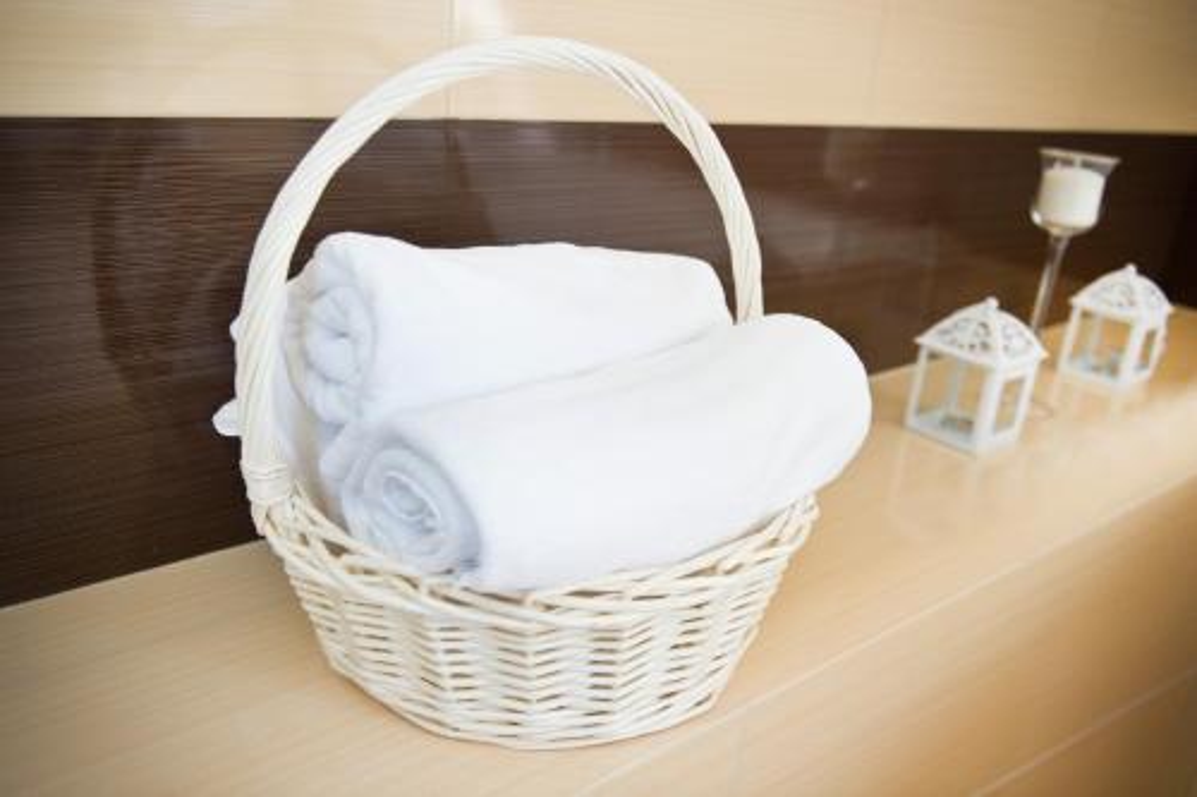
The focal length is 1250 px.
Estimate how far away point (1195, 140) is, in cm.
160.6
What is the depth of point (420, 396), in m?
0.71
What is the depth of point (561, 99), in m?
0.94
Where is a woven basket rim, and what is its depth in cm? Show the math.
Location: (513, 606)
Endpoints: (274, 549), (796, 549)
Apparent size = 796 - 274 = 522 px
Actual size: about 27.9 cm
Depth = focal length * actual size / apparent size = 1250 * 27.9 / 522 = 66.8 cm
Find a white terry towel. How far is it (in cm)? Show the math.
Location: (609, 460)
Endpoints: (345, 518), (867, 398)
Apparent size = sqrt((867 - 345)^2 + (518 - 398)^2) = 536 px
Actual size: about 28.9 cm
Depth = focal length * actual size / apparent size = 1250 * 28.9 / 536 = 67.4 cm
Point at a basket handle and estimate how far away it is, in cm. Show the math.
Location: (369, 123)
Endpoints: (245, 314), (671, 89)
Apparent size = sqrt((671 - 245)^2 + (314 - 89)^2) = 482 px
Actual size: about 26.2 cm
Depth = focal length * actual size / apparent size = 1250 * 26.2 / 482 = 67.9 cm
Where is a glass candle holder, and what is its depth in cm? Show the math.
Location: (1066, 211)
Endpoints: (1035, 331), (1080, 154)
Apparent size = sqrt((1080 - 1035)^2 + (331 - 154)^2) = 183 px
Actual size: about 17.6 cm
Depth = focal length * actual size / apparent size = 1250 * 17.6 / 183 = 120.2 cm
